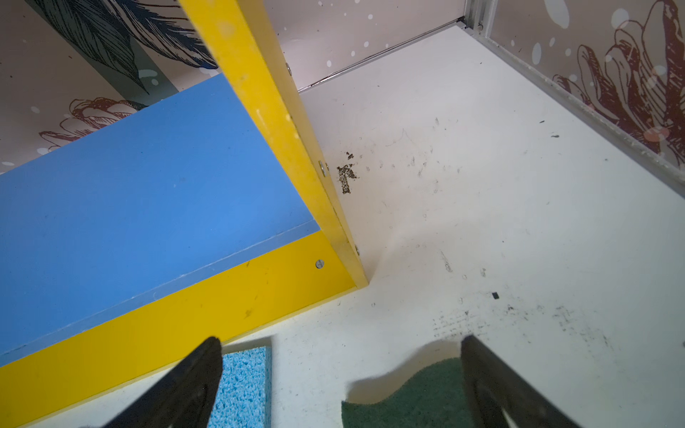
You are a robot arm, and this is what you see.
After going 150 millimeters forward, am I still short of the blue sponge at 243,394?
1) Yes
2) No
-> 2
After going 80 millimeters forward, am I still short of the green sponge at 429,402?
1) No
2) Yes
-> 1
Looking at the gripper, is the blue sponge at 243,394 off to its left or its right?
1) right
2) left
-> 2
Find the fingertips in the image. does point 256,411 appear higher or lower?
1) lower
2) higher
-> 1
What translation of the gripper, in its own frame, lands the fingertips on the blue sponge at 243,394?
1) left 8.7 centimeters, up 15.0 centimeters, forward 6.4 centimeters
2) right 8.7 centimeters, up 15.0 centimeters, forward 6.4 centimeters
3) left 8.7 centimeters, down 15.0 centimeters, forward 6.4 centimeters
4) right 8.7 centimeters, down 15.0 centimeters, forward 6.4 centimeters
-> 3
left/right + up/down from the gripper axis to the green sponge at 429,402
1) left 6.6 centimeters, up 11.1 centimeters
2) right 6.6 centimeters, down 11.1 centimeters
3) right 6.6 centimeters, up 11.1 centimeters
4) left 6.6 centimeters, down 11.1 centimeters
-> 2
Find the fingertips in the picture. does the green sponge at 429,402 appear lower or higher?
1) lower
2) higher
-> 1
